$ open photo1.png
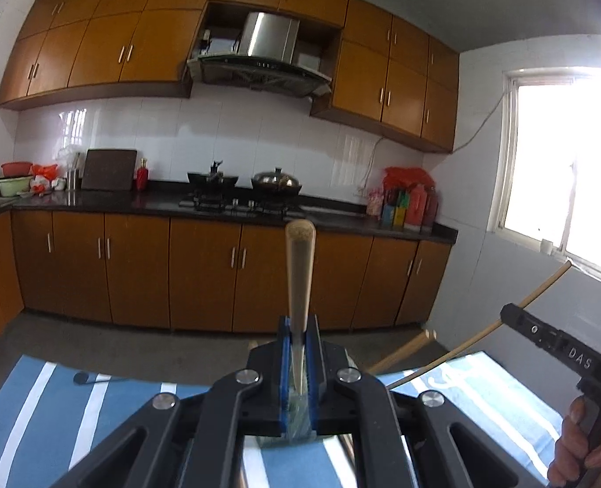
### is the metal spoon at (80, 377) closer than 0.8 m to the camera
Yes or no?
Yes.

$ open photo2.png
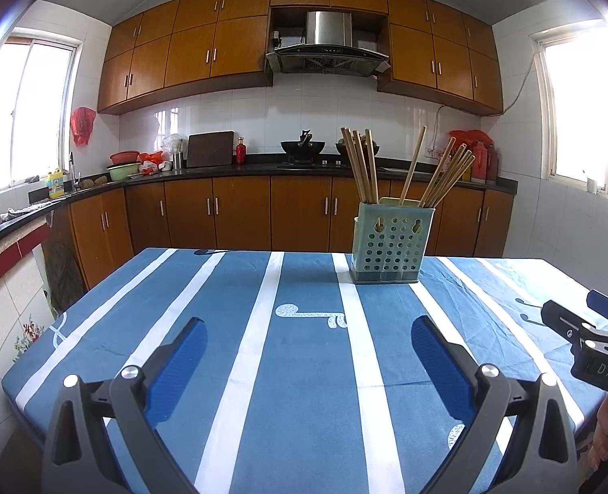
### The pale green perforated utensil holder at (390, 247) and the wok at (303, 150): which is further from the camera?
The wok.

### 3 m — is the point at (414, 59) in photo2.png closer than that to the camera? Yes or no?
Yes.

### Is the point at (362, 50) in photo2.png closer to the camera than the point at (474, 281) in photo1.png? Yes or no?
Yes.

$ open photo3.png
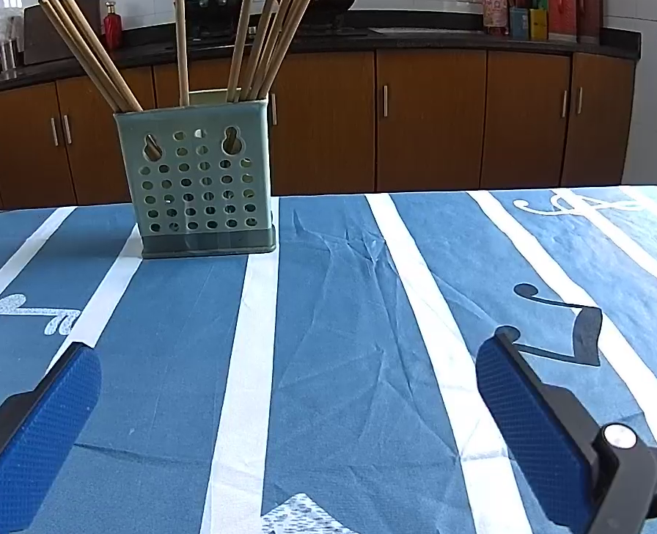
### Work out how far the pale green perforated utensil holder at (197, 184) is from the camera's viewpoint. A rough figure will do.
0.4 m.

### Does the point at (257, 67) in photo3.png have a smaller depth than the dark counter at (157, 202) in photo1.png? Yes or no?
Yes.

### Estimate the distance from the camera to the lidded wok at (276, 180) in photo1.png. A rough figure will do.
1.6 m.

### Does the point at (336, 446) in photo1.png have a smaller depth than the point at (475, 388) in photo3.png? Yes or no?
No.

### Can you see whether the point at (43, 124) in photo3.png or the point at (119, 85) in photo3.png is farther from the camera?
The point at (43, 124) in photo3.png.

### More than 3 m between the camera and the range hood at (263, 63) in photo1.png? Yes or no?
No.

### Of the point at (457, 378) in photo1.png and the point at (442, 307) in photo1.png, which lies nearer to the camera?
The point at (457, 378) in photo1.png.

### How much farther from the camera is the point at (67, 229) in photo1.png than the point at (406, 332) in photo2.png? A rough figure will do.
0.8 m.

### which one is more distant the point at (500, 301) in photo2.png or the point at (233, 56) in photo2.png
The point at (233, 56) in photo2.png.

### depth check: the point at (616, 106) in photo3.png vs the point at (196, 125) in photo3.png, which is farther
The point at (616, 106) in photo3.png.

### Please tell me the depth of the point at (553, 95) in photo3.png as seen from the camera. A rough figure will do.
1.5 m.

